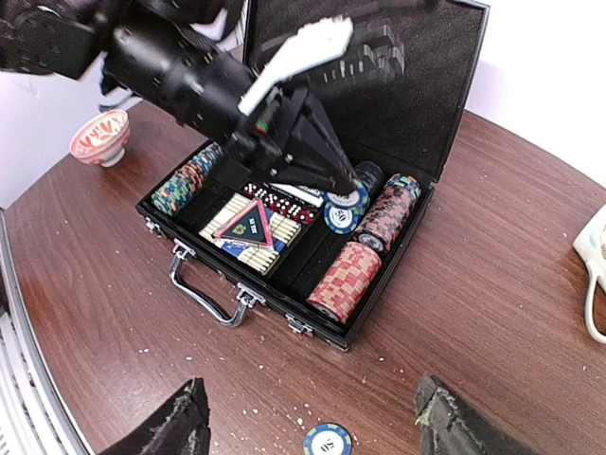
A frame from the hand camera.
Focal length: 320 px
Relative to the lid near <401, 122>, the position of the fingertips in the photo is lower.
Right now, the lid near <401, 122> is 322 millimeters from the gripper tips.
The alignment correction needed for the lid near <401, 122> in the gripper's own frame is 104 millimeters to the right and 57 millimeters up.
